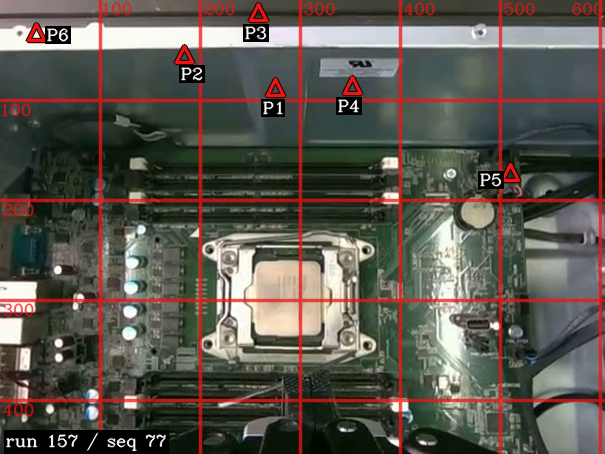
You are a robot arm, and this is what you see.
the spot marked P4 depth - 19.2 centimeters
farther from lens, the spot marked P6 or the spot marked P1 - the spot marked P1
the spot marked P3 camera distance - 13.4 centimeters
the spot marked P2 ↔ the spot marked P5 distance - 22.1 centimeters
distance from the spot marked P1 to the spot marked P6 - 9.1 centimeters
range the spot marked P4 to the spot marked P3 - 6.8 centimeters
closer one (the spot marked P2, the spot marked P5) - the spot marked P2
